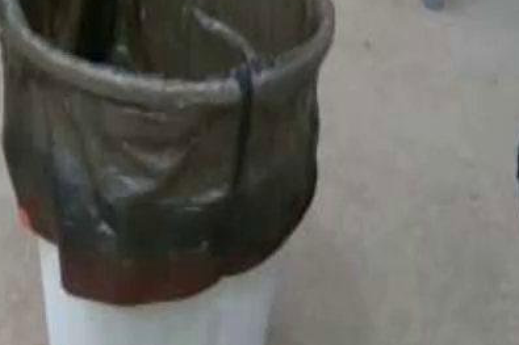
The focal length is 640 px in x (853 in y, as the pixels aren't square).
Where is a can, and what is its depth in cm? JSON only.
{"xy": [158, 179], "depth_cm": 40.4}
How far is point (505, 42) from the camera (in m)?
1.185
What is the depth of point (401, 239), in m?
0.731
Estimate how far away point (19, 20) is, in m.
0.425
